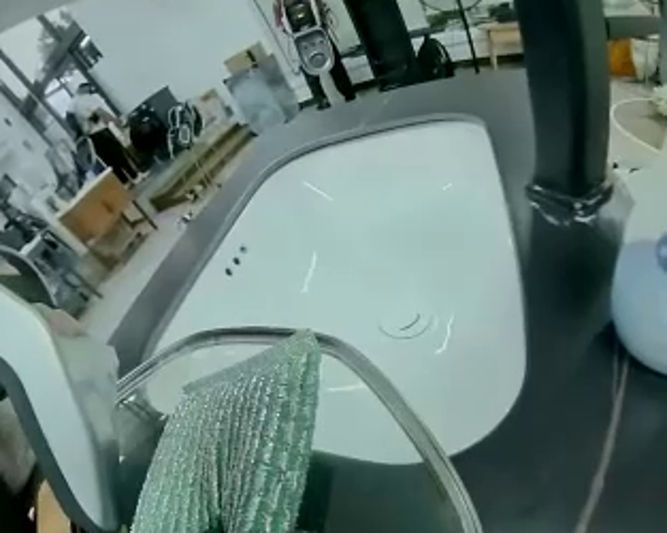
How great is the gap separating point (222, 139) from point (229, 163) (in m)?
0.34

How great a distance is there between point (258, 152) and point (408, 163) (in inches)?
11.51

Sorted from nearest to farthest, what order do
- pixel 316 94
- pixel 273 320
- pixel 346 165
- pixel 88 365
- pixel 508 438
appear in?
pixel 88 365, pixel 508 438, pixel 273 320, pixel 346 165, pixel 316 94

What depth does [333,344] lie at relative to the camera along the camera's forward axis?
18.1 cm

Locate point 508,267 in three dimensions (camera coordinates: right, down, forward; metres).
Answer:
(0.109, -0.004, 0.202)

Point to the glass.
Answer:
[382, 455]

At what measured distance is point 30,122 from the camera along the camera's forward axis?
3.62 m

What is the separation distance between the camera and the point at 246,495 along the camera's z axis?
8.0 centimetres

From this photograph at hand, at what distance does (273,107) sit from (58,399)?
13.875 feet

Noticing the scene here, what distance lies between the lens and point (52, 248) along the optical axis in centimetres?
240.1

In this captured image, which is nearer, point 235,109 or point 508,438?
point 508,438

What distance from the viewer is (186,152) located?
323.5cm

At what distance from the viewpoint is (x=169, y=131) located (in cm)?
276.8

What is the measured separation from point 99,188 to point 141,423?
3234 millimetres

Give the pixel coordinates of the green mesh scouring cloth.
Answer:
(254, 435)

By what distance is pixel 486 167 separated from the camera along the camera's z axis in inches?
12.17

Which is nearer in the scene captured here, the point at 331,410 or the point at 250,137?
the point at 331,410

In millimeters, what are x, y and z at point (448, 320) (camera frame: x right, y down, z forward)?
(133, 57, 370)

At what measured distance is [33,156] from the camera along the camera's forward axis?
3.60 metres
